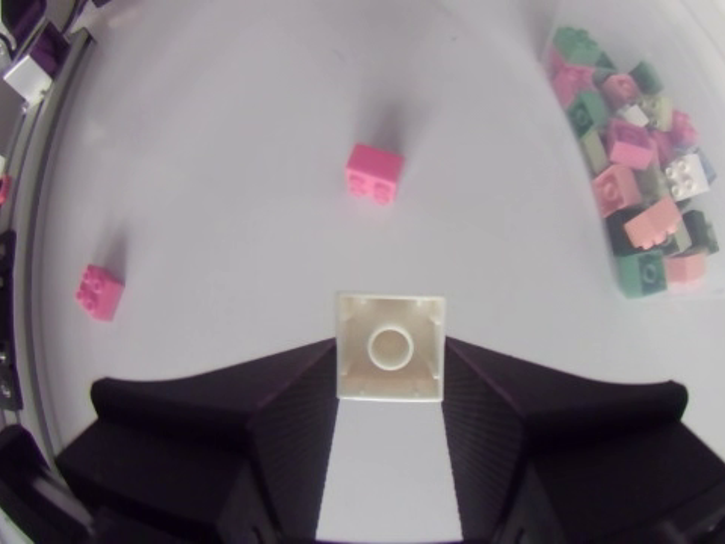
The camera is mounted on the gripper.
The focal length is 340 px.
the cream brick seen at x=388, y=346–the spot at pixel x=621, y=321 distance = 212mm
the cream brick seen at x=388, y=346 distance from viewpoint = 98mm
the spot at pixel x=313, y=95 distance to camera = 238mm
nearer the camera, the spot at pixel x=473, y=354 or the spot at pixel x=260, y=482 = the spot at pixel x=260, y=482
